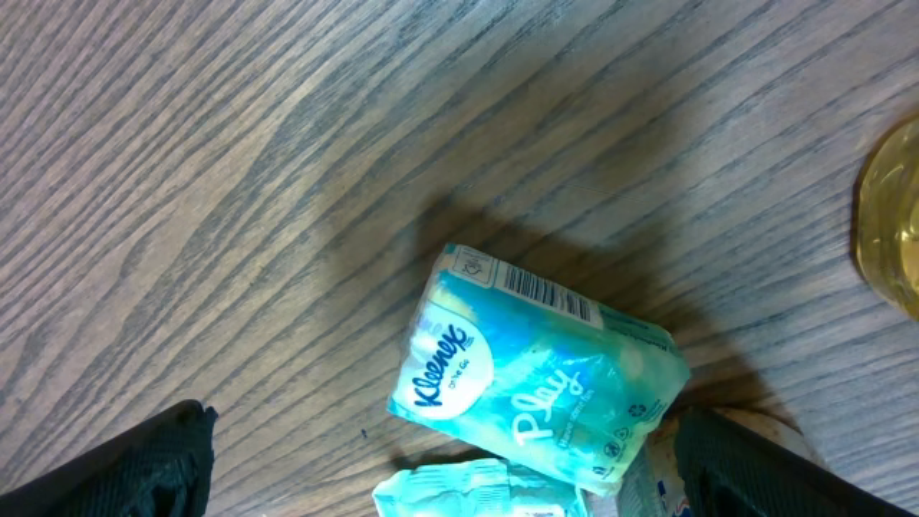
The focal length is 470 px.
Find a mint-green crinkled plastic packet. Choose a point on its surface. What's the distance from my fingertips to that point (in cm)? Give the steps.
Where the fingertips would meet: pixel (454, 427), depth ≈ 9.5 cm
Mint-green crinkled plastic packet: pixel (540, 375), depth ≈ 11.7 cm
Ahead = object depth − fingertip depth = 11.7 − 9.5 = 2.2 cm
Right of the fingertips ≈ 2.2 cm
Down from the fingertips ≈ -0.5 cm
Straight-line distance = √(ahead² + right² + down²) = √(2.2² + 2.2² + (-0.5)²) = 3.2 cm
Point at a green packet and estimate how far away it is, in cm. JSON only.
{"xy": [490, 487], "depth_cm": 18.3}
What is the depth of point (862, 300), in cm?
13.4
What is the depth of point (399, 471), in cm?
18.8
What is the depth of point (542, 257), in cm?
14.4
